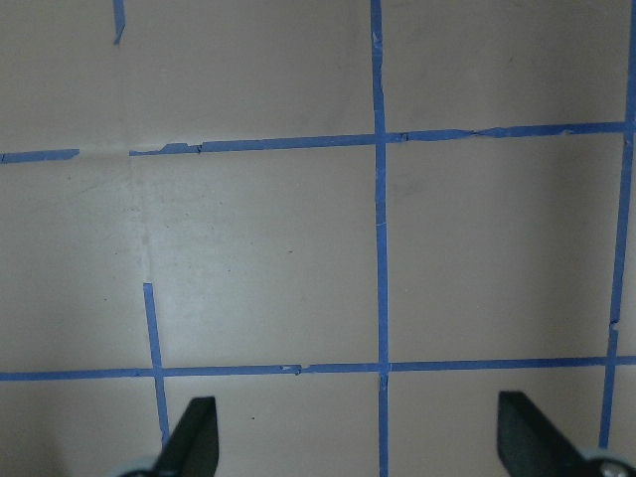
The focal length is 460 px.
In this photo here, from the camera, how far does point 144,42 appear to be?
1.457ft

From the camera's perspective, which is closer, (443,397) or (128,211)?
(128,211)

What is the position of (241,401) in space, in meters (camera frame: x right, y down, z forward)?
(-0.087, 0.183, 0.520)

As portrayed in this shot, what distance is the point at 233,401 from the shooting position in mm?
521

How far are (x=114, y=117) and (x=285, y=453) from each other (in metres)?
0.411

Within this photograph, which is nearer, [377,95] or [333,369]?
[377,95]

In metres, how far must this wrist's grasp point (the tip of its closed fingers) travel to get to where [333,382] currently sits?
0.366

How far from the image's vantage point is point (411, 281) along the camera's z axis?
1.593ft

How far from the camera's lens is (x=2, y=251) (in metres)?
0.494

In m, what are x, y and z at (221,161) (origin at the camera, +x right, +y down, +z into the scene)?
(-0.099, -0.079, 0.466)

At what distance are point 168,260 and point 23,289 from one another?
0.167 metres

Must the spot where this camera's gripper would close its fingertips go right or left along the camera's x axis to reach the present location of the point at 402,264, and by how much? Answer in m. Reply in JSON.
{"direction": "right", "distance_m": 0.075}

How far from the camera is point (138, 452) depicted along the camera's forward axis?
538 mm

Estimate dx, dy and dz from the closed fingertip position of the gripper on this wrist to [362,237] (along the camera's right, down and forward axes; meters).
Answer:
(0.032, -0.061, 0.317)

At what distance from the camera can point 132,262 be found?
1.611ft

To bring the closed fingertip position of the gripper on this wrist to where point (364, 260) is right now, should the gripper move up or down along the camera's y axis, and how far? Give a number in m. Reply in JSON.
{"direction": "up", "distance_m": 0.036}

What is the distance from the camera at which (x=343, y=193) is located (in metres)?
0.468

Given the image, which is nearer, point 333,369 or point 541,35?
point 541,35

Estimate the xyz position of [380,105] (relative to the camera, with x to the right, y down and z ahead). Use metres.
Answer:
(0.059, -0.131, 0.449)

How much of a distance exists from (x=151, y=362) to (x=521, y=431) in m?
0.464

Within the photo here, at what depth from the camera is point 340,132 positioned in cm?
45.6

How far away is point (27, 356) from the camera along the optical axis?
0.518 metres

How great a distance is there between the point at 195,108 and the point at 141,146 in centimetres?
6.8

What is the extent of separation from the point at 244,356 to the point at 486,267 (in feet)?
0.906

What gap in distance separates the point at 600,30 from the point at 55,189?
558 mm
